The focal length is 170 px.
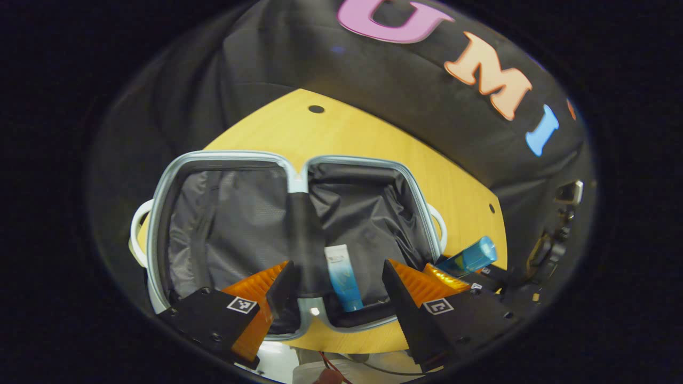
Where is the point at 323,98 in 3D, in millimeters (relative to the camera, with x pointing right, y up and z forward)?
(-68, 397, 526)

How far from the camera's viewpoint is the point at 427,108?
42.9 cm

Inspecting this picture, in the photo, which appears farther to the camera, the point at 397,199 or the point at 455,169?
the point at 455,169

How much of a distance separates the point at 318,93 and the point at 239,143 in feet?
1.295

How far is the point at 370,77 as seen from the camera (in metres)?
0.403

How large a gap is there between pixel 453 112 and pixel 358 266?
563mm

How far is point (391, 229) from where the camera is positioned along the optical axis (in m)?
0.309

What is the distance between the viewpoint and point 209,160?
0.683 feet

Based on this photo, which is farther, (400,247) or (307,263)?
(400,247)

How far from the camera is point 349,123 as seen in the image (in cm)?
48.3

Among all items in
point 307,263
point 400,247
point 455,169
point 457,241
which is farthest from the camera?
point 455,169

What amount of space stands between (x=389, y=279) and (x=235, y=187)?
0.251 metres

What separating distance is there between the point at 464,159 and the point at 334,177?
57.3 centimetres

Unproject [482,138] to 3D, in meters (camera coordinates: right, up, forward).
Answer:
(0.499, 0.228, 0.422)

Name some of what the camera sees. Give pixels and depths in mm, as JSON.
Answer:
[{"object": "open suitcase", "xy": [291, 176], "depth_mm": 242}, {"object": "wooden table", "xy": [347, 133], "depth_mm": 450}]

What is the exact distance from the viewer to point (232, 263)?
0.606 feet

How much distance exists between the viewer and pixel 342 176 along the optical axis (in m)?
0.307

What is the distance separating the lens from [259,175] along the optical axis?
0.250 m
